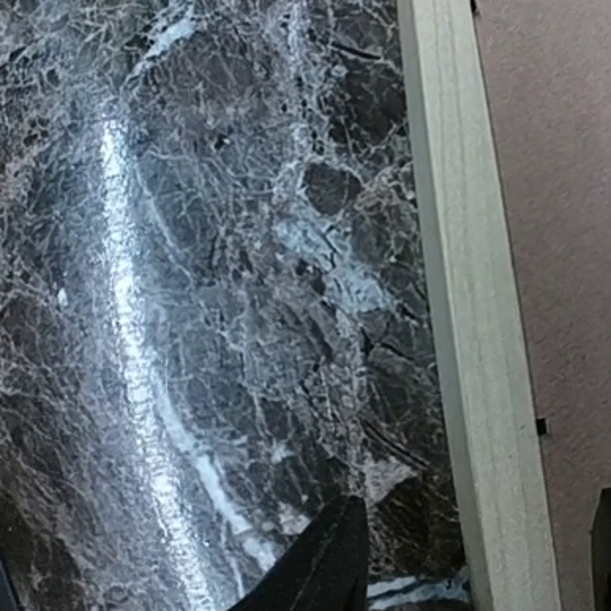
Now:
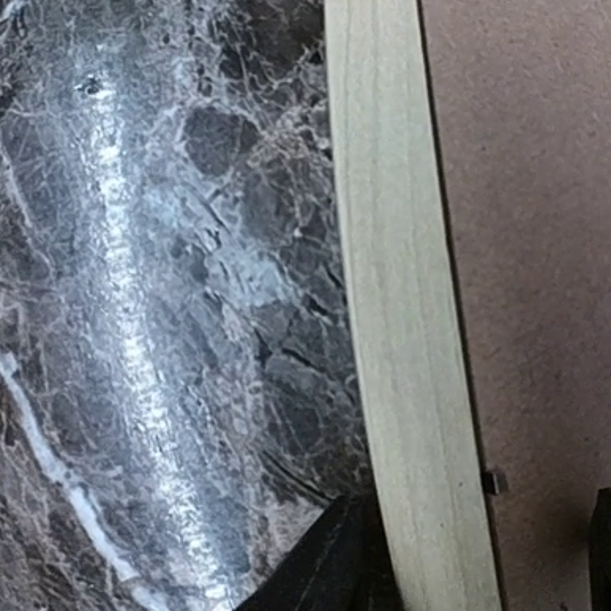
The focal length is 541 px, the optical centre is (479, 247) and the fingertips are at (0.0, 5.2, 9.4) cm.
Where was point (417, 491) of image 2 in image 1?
[493, 432]
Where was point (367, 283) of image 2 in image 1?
[460, 288]
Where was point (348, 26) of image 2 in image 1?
[441, 113]
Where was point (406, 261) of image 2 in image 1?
[486, 274]
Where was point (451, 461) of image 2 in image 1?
[516, 410]
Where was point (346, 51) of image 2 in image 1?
[441, 132]
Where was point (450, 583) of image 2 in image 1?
[515, 503]
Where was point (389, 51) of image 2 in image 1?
[469, 133]
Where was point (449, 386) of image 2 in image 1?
[514, 359]
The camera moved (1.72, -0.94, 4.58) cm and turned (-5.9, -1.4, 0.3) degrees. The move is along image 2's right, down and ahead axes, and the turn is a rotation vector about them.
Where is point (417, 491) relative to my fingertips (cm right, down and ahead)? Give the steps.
Same point in image 1: (493, 432)
Lens distortion: significant, but it mostly cancels in the depth
Without the rotation = (493, 432) rotated by (5.9, 1.4, -0.3) degrees = (506, 372)
Disparity in y = 372 - 491 = -119 px
Pixels from centre = 372 - 247 = 125 px
Depth = (focal length × move down - pixels from centre × move ahead) / disparity = (541 × (-0.94) - 125 × 4.58) / (-119) = (-508.54 - 572.5) / (-119) = -1081.04 / (-119) = 9.1 cm
Right of the camera ≈ -1.1 cm
Down from the camera ≈ 4.4 cm
From the fingertips = (right, down, depth) - fingertips = (-1.1, 4.4, 9.1) - (0.0, 5.2, 9.4) = (-1.1, -0.8, -0.3) cm
Between the fingers? yes
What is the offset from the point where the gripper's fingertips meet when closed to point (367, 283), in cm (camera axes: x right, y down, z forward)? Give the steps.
Same point in image 1: (460, 288)
Lens distortion: small
Without the rotation = (460, 288) rotated by (5.9, 1.4, -0.3) degrees = (473, 232)
Disparity in x = 473 - 367 = 106 px
Pixels from centre = 473 - 479 = -6 px
Depth = (focal length × move right - pixels from centre × move ahead) / disparity = (541 × 1.72 - (-6) × 4.58) / 106 = (930.52 - (-27.48)) / 106 = 958 / 106 = 9.0 cm
Right of the camera = (x - centre x) × depth / focal length = (367 - 479) × 9.0 / 541 = -1.9 cm
Down from the camera = (y - centre y) × depth / focal length = (283 - 247) × 9.0 / 541 = 0.6 cm
From the fingertips = (right, down, depth) - fingertips = (-1.9, 0.6, 9.0) - (0.0, 5.2, 9.4) = (-1.9, -4.6, -0.4) cm
Between the fingers? no
